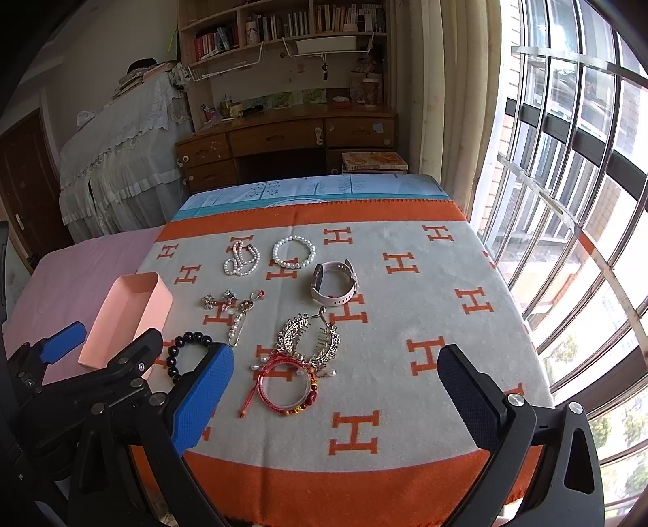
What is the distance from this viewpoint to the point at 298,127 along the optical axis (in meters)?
1.02

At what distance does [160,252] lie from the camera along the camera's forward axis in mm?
424

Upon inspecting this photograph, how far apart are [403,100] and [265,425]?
1.27 metres

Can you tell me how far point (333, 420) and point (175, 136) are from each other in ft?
5.38

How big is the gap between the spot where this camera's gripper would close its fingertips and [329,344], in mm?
142

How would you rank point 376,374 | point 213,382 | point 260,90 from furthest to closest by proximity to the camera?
1. point 260,90
2. point 376,374
3. point 213,382

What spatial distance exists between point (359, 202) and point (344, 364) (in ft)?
1.11

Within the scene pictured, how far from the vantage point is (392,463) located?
180mm

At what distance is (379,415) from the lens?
215mm

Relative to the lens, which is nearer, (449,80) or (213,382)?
(213,382)

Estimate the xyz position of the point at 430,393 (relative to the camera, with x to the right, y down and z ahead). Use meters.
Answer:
(0.099, 0.119, 0.225)

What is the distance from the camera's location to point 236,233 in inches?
17.33

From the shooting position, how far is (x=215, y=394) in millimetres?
85

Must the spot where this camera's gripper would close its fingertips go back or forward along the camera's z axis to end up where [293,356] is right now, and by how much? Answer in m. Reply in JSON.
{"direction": "forward", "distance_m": 0.132}

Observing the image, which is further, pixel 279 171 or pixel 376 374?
pixel 279 171

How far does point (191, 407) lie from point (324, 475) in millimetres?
179

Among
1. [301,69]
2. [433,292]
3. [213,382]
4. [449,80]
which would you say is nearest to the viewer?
[213,382]

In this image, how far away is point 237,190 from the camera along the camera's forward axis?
0.58 metres

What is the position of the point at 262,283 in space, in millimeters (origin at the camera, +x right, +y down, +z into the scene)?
(-105, 7, 346)

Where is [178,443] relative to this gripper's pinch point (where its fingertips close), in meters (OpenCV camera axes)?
(-0.050, 0.014, -0.077)

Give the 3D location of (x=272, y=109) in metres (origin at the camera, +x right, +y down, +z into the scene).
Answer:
(-0.418, -1.121, 1.324)

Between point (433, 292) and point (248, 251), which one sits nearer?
point (433, 292)

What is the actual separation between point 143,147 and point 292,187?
1.21 metres

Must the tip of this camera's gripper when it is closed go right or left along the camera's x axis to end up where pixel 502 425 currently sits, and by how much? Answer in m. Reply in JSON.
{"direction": "right", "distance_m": 0.053}

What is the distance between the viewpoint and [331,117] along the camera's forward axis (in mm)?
981

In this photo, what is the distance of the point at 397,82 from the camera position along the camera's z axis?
0.89 m

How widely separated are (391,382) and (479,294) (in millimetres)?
181
